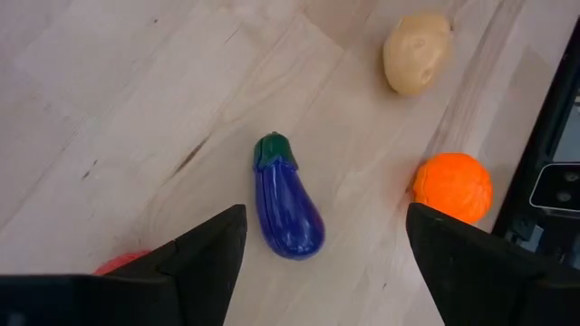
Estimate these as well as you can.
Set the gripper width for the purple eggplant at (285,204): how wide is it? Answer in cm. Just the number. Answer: 2.8
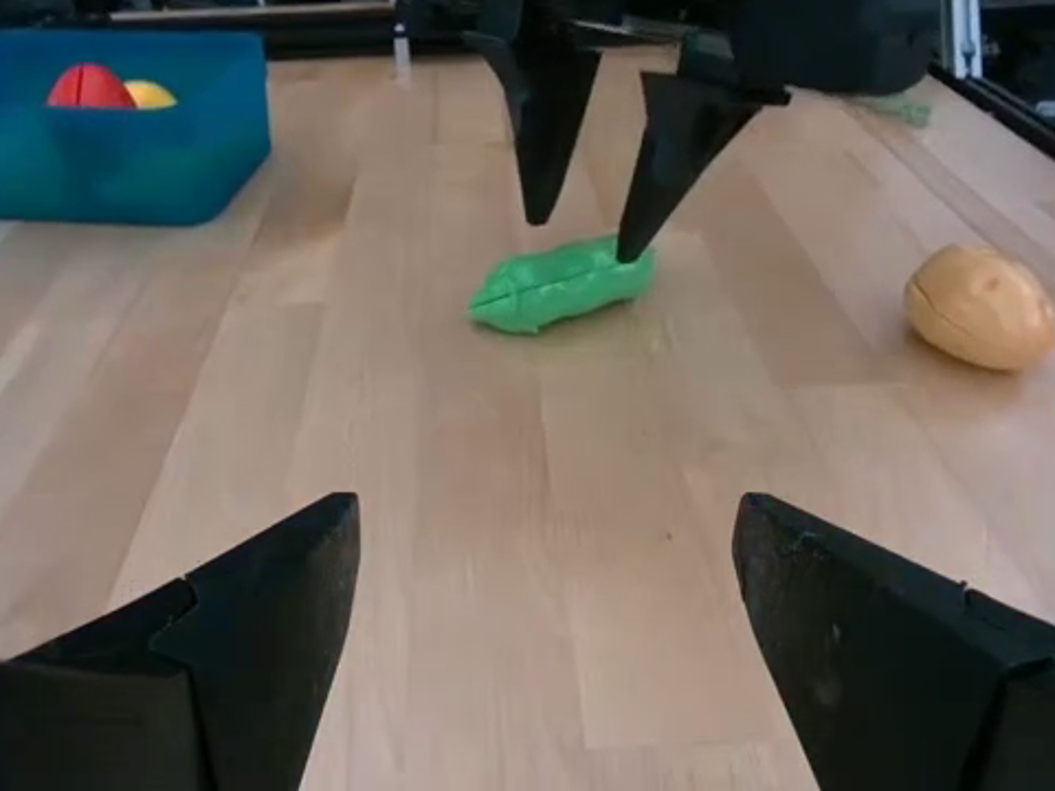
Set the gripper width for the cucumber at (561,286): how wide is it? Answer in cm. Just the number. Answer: 3.0
